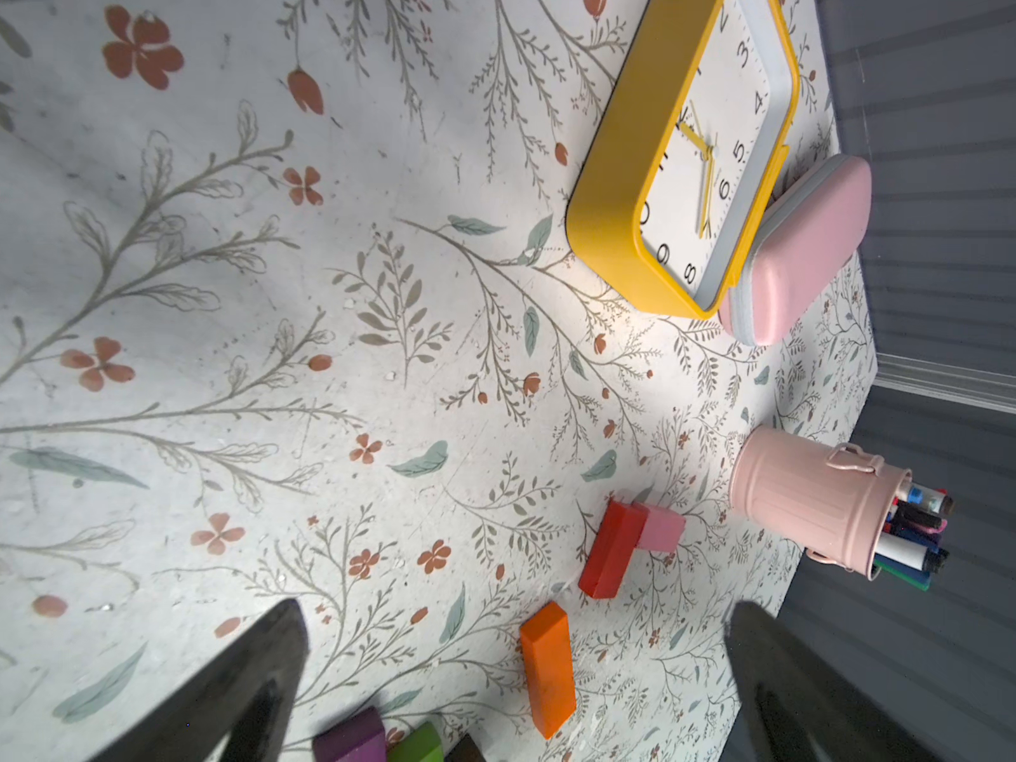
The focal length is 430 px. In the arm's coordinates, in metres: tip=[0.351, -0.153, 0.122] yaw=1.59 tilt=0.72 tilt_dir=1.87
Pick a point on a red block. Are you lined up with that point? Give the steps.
Red block: pixel (609, 552)
Spot straight below the gripper: (353, 458)
Gap right in the picture ≈ 0.149 m
Gap up in the picture ≈ -0.105 m
Picture right, in the arm's axes = (cos(yaw), sin(yaw)) = (cos(1.59), sin(1.59)) = (-0.019, 1.000)
Picture up, in the arm's axes = (-sin(yaw), cos(yaw)) = (-1.000, -0.019)
Move = gap right × picture right + gap up × picture up = 0.149 × (-0.019, 1.000) + (-0.105) × (-1.000, -0.019) = (0.102, 0.151) m
Goal = tip + move = (0.351, -0.153) + (0.102, 0.151) = (0.453, -0.002) m
Distance to move = √(0.102² + 0.151²) = 0.182 m
Lined up (within 0.02 m)? 0.182 ≥ 0.02, so no
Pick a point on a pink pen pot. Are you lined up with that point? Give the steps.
Pink pen pot: pixel (814, 502)
Spot straight below the gripper: (353, 458)
Gap right in the picture ≈ 0.343 m
Gap up in the picture ≈ -0.119 m
Picture right, in the arm's axes = (cos(yaw), sin(yaw)) = (cos(1.59), sin(1.59)) = (-0.019, 1.000)
Picture up, in the arm's axes = (-sin(yaw), cos(yaw)) = (-1.000, -0.019)
Move = gap right × picture right + gap up × picture up = 0.343 × (-0.019, 1.000) + (-0.119) × (-1.000, -0.019) = (0.112, 0.345) m
Goal = tip + move = (0.351, -0.153) + (0.112, 0.345) = (0.463, 0.192) m
Distance to move = √(0.112² + 0.345²) = 0.363 m
Lined up (within 0.02 m)? 0.363 ≥ 0.02, so no
